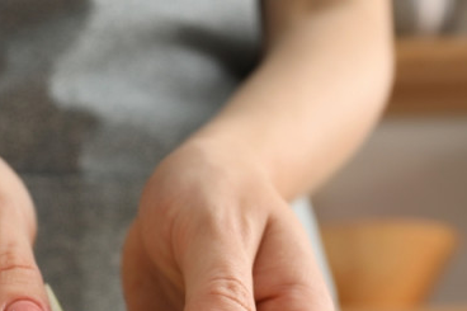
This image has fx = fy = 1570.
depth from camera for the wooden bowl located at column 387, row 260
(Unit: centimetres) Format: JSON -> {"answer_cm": 194}
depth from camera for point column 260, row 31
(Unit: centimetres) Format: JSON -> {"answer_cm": 129}
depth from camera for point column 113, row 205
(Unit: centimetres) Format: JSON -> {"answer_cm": 114}
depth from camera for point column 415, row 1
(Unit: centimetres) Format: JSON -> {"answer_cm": 194}
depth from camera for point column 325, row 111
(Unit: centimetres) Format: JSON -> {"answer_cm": 106}
